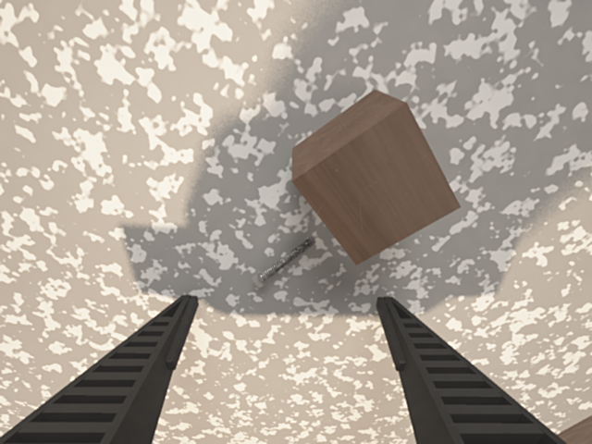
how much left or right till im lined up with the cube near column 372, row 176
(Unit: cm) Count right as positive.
2.0
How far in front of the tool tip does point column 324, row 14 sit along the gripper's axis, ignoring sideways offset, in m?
0.005
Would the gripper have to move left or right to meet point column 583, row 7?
right
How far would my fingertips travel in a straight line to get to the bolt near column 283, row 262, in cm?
1.9
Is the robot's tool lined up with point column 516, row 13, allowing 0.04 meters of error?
no
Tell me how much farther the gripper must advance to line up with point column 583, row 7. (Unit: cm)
0.5
